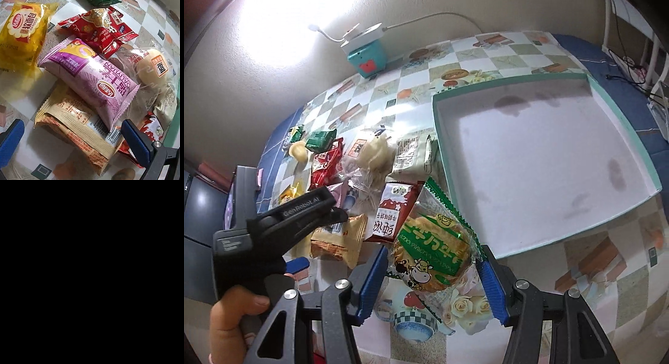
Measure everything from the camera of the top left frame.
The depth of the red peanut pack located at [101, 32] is 0.112 m.
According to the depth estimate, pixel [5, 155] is 0.056 m from the camera.
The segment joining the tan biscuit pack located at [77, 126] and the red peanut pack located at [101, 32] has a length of 0.099 m.
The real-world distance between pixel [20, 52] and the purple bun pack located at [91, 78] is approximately 0.076 m.
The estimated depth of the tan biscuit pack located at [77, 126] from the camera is 0.098 m.
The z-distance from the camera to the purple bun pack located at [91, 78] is 0.098 m.
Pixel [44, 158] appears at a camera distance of 0.118 m.
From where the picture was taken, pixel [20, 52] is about 0.095 m away.
